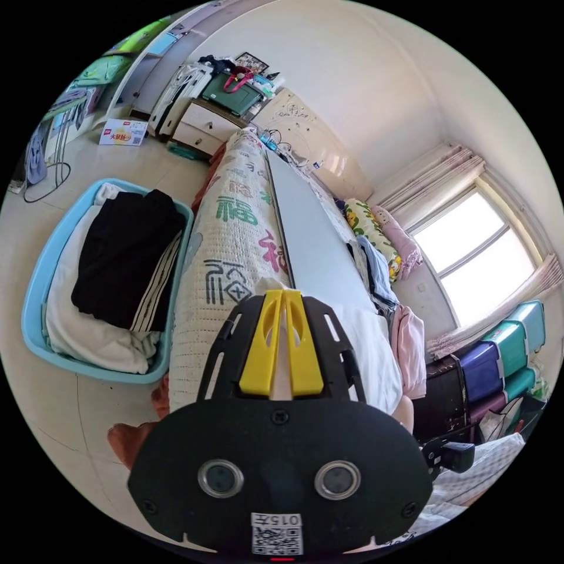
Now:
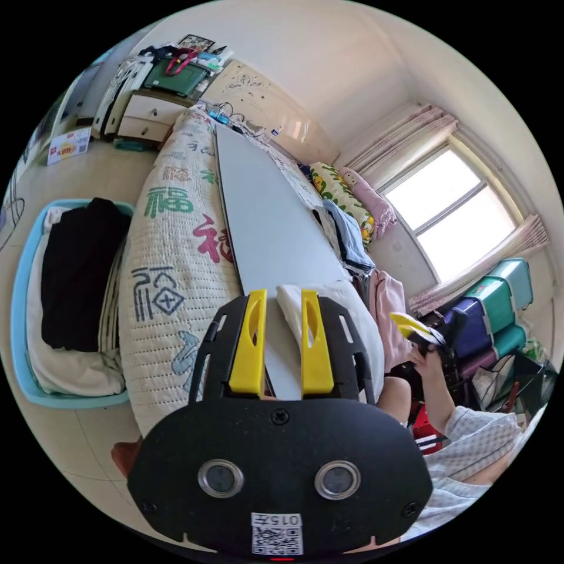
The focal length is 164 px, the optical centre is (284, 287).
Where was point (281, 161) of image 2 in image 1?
[319, 193]
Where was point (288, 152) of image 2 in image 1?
[325, 186]
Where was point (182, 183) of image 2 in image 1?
[246, 198]
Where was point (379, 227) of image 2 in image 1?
[406, 267]
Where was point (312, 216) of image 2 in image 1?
[346, 249]
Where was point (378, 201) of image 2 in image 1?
[406, 241]
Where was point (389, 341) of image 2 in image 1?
[407, 371]
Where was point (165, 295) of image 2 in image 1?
[237, 287]
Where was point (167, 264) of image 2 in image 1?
[239, 263]
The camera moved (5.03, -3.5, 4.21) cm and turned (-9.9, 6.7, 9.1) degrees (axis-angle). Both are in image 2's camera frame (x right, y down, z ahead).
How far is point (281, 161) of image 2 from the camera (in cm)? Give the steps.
Same point in image 1: (319, 193)
Lens distortion: too large to triangulate
Depth by eye: about 121.4 cm
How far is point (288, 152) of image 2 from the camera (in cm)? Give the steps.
Same point in image 1: (325, 186)
Lens distortion: too large to triangulate
Depth by eye: about 176.4 cm
